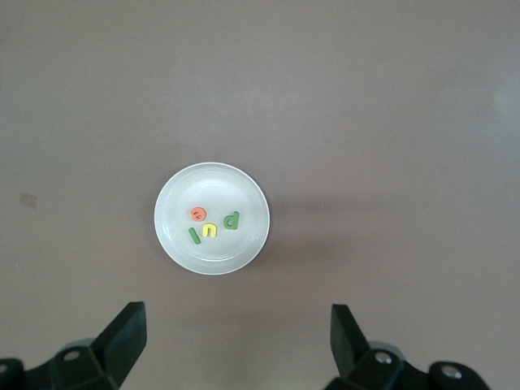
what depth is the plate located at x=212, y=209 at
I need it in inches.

I'd say 21.9 in.

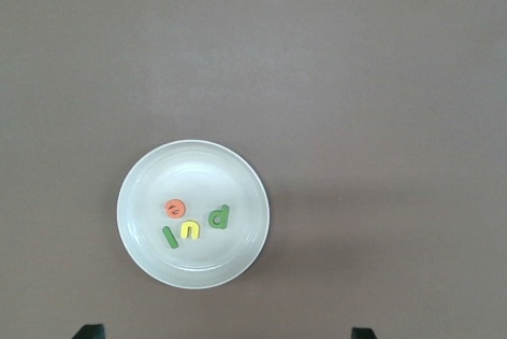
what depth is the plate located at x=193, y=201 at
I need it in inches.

I'd say 21.9 in.

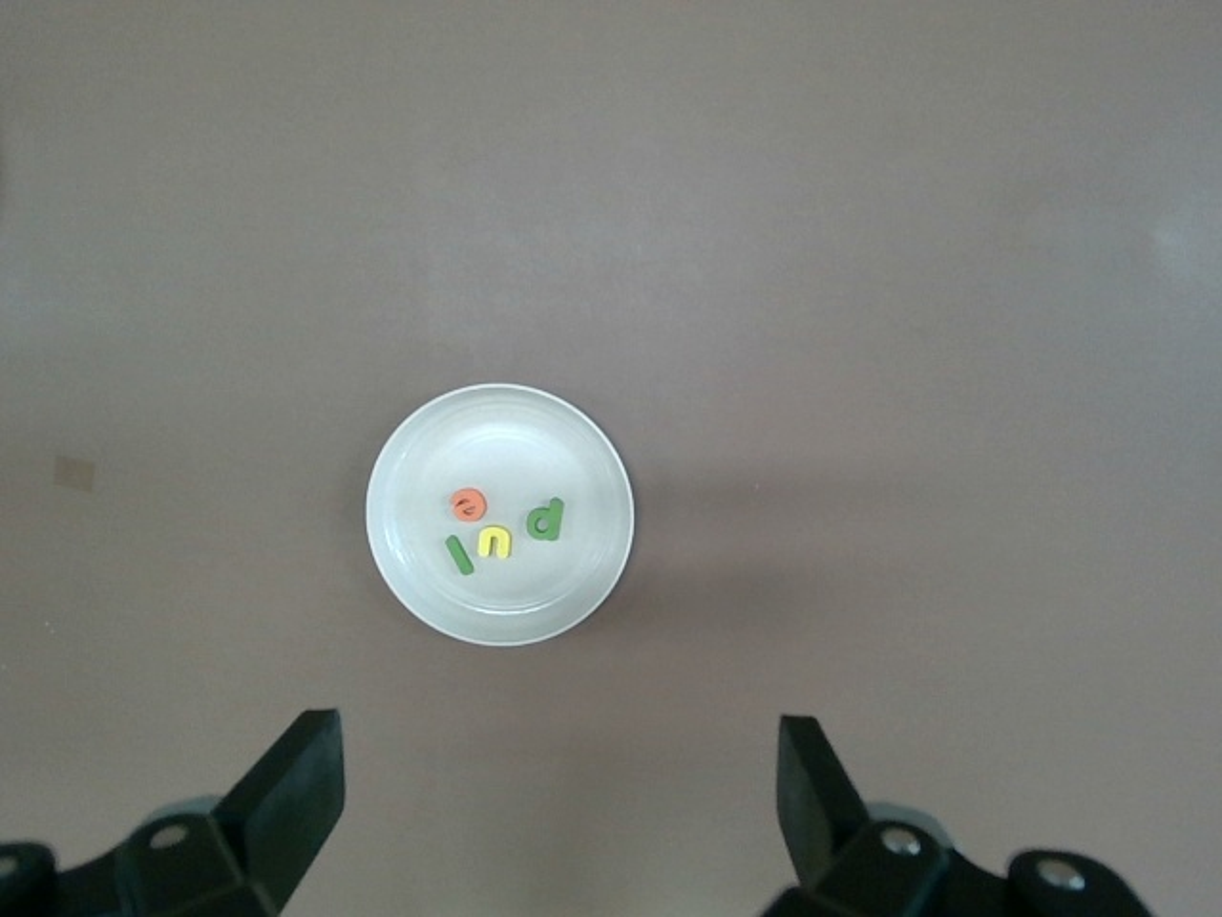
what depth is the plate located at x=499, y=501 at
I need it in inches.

I'd say 22.2 in.

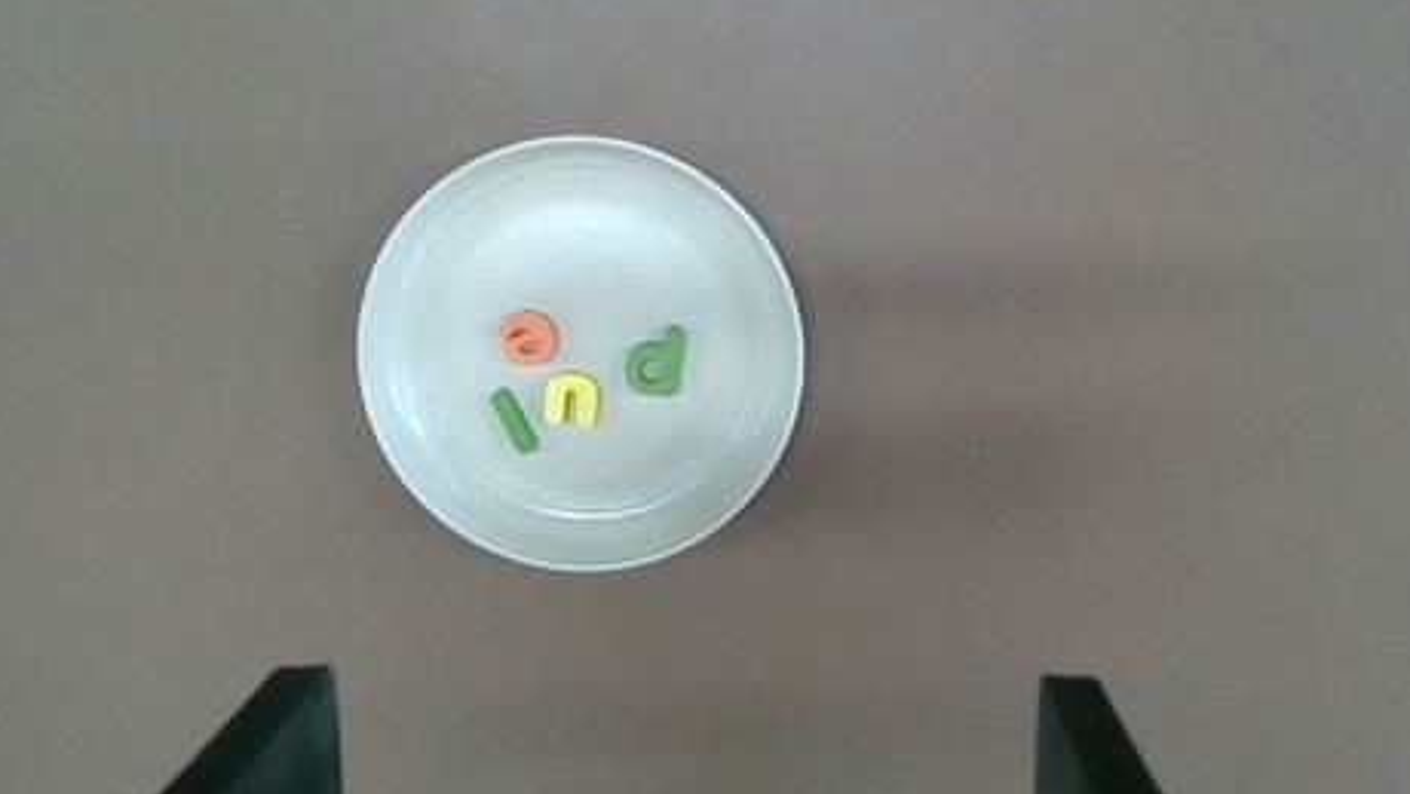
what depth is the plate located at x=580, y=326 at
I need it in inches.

I'd say 21.4 in.

